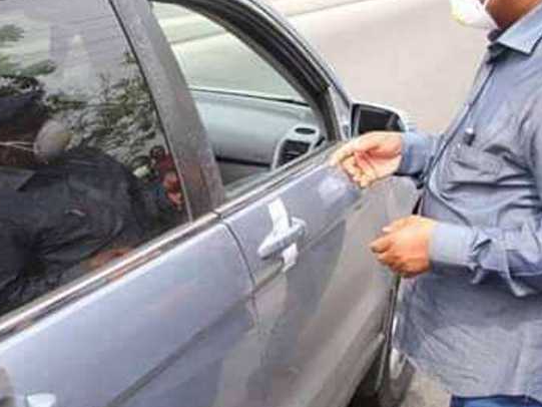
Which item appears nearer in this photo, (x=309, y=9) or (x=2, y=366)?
(x=2, y=366)

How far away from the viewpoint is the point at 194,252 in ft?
6.60

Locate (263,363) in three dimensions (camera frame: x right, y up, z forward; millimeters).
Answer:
(-19, -373, 2266)

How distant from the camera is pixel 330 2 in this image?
2716cm

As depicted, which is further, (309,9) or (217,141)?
(309,9)

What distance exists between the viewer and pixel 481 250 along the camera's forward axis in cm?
207

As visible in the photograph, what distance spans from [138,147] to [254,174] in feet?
2.64

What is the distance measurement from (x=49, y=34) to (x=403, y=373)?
95.9 inches

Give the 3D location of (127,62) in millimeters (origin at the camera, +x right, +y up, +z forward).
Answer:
(-310, 305, 2030)

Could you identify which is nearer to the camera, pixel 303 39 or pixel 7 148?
pixel 7 148

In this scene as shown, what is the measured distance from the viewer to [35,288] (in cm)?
168

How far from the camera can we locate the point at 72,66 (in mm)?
1958

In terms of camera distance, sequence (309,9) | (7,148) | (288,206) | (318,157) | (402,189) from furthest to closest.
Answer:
(309,9) > (402,189) > (318,157) > (288,206) > (7,148)

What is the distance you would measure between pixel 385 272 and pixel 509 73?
4.40 feet

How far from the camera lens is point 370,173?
267 centimetres

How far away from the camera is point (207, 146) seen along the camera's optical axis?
7.34 ft

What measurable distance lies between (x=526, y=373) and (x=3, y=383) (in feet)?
4.04

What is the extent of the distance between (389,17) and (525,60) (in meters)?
21.5

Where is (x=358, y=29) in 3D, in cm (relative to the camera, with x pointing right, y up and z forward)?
(174, 349, 1919)

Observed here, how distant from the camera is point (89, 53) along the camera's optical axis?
6.47 feet

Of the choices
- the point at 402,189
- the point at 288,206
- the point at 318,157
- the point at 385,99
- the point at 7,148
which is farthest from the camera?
the point at 385,99

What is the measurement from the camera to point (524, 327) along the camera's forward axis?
219cm

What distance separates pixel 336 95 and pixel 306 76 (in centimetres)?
19
